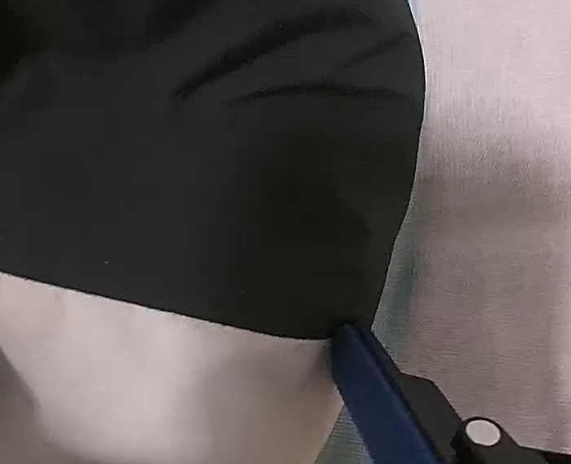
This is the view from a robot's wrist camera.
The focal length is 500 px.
Find the depth of the spot at pixel (467, 309). Report lengths in inches.
5.4

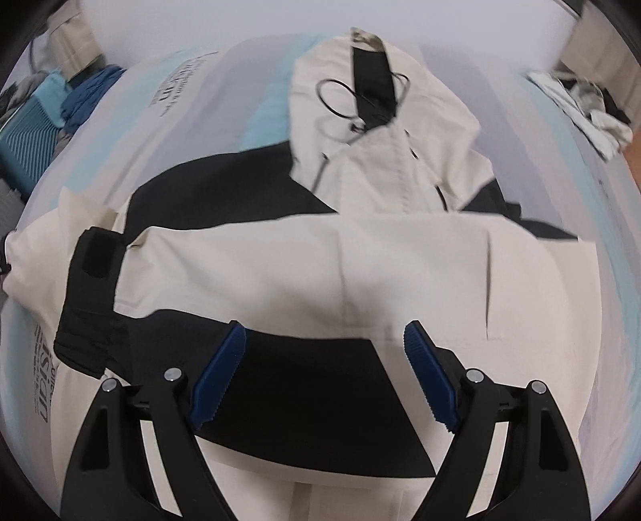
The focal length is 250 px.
Find the depth of the spot at pixel (219, 211). Report lengths in inches.
7.4

